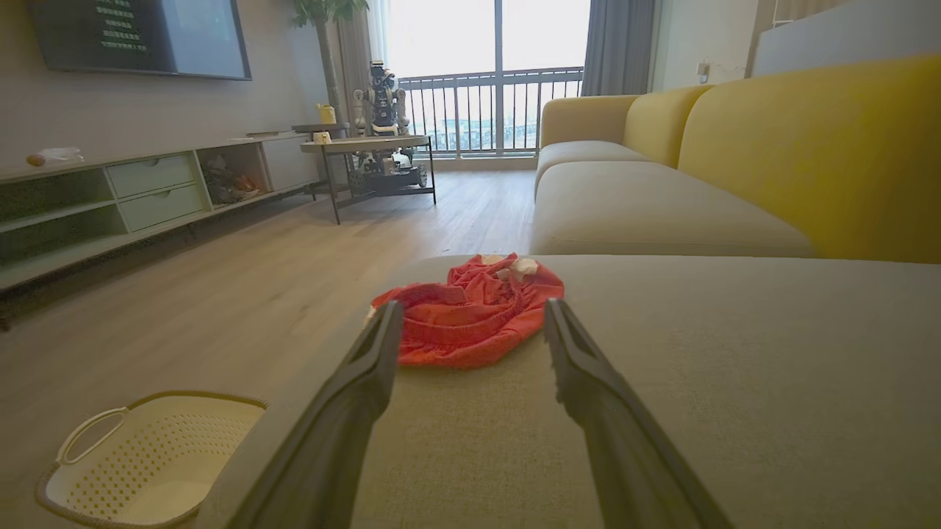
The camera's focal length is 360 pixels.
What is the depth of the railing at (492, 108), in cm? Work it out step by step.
Real size ≈ 87.4 cm
Edges: (490, 72), (495, 154)
Size in pixels = √((495 - 490)² + (154 - 72)²) = 82 px
Depth = focal length · real size / size in pixels = 360 · 87.4 / 82 = 383.7 cm
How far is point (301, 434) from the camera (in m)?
0.064
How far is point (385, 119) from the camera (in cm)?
293.4
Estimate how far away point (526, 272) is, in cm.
43.2
